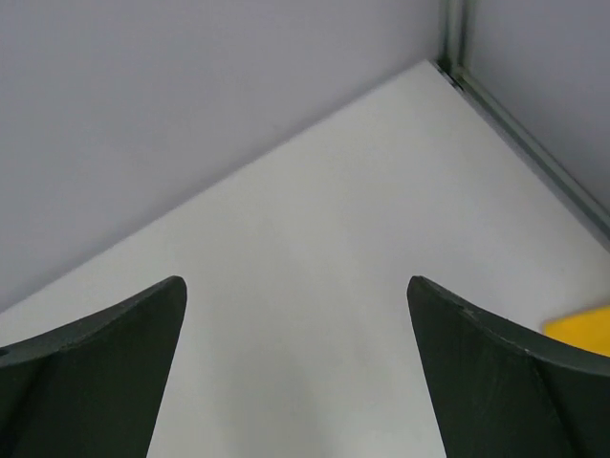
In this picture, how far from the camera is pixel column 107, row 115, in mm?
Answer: 375 millimetres
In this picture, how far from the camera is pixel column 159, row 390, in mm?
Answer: 122 millimetres
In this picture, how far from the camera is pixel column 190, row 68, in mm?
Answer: 370 millimetres
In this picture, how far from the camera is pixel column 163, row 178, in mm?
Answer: 476 millimetres
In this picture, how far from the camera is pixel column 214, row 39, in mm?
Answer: 355 millimetres
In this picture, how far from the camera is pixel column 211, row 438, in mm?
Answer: 399 millimetres
